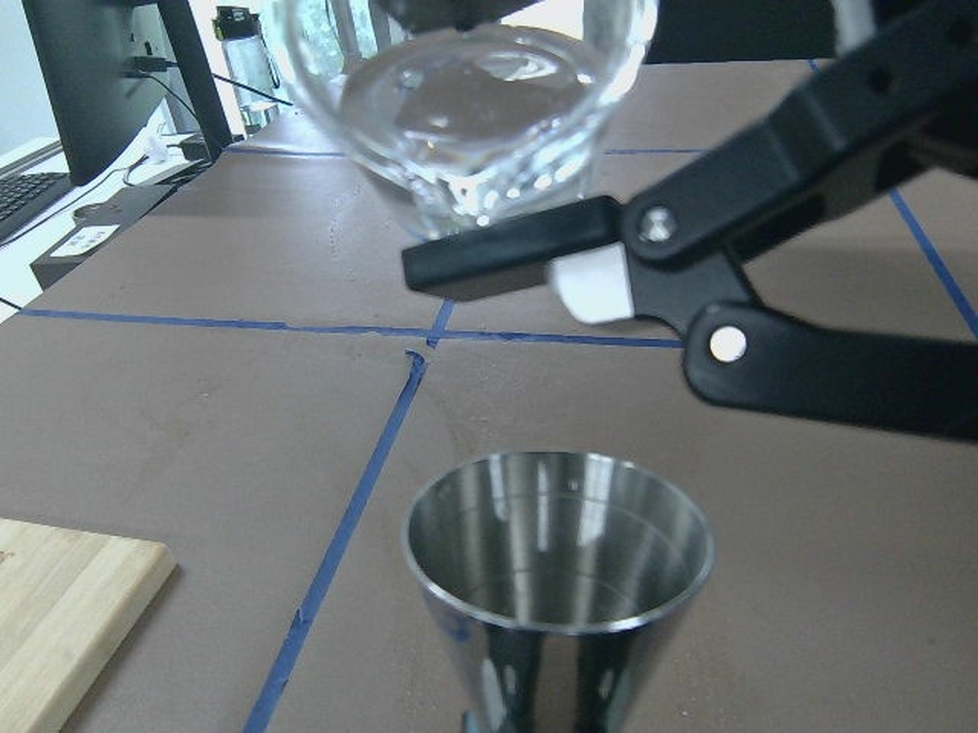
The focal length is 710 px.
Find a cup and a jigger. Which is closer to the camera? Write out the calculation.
Cup: pixel (469, 106), depth ~ 11.2 cm
Jigger: pixel (558, 564), depth ~ 18.9 cm
Depths: 11.2 < 18.9
Closer to the camera: cup
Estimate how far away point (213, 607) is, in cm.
37.2
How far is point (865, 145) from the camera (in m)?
0.090
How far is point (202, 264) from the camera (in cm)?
69.8
